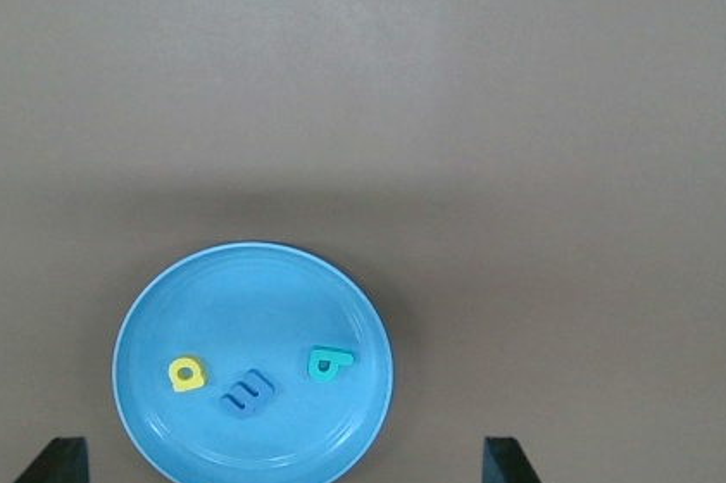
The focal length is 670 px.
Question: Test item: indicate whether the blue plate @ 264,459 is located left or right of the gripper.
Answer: Left.

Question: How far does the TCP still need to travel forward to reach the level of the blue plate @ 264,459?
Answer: 32.6 centimeters.

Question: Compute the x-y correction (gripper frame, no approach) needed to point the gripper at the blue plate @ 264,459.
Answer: Left by 3.9 centimeters and down by 16.4 centimeters.

